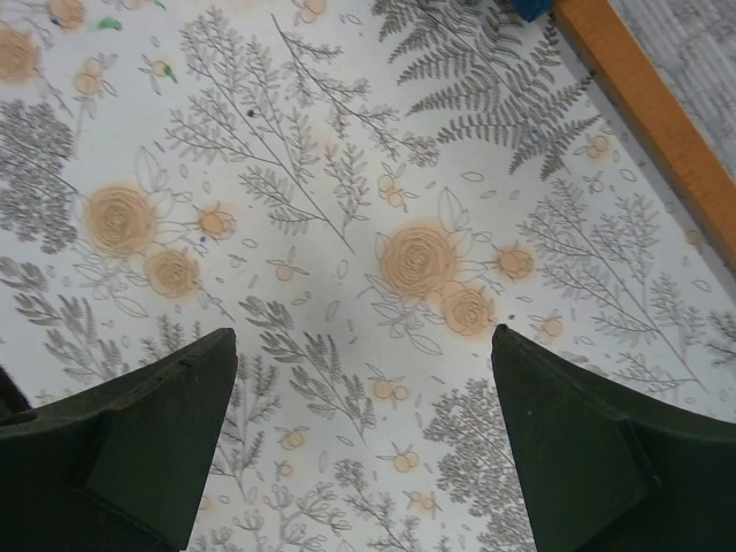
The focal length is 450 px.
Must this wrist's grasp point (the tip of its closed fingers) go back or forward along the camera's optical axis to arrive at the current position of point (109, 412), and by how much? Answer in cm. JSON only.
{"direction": "back", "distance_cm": 7.1}

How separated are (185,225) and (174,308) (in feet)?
0.158

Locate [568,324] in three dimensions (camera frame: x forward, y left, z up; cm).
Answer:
(26.5, -11.8, -2.6)

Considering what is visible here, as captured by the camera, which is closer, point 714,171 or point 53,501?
point 53,501

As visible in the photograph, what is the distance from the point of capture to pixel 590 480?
84 millimetres

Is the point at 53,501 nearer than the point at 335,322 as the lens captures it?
Yes

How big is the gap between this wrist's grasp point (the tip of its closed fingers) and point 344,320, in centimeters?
11.4

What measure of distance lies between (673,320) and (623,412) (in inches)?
9.05

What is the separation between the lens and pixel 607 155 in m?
0.257

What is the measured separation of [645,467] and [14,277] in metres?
0.311

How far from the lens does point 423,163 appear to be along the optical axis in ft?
0.838

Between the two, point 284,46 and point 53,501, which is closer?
point 53,501

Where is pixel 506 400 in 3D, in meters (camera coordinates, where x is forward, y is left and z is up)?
(0.134, -0.041, -0.036)

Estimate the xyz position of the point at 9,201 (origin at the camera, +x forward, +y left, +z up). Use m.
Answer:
(0.253, 0.203, 0.045)

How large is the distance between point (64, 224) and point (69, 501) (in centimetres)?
23.7

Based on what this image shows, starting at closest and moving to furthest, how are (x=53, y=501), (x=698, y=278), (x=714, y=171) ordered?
(x=53, y=501), (x=714, y=171), (x=698, y=278)

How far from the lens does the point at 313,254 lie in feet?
0.849

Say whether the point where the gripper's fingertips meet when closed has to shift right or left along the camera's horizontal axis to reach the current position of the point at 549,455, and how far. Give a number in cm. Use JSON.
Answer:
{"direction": "right", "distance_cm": 4.3}

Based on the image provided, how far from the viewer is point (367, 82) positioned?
251mm

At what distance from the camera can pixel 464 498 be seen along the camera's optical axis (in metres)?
0.273

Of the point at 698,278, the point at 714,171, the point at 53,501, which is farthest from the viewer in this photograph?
the point at 698,278

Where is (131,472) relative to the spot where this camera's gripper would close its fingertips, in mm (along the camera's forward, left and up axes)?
(-66, 43, -17)

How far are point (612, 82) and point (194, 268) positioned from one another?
24.7 centimetres

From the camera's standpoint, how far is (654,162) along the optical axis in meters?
0.258

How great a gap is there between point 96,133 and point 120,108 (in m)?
0.020

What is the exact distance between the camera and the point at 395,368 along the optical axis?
265mm

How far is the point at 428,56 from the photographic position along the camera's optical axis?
9.86 inches
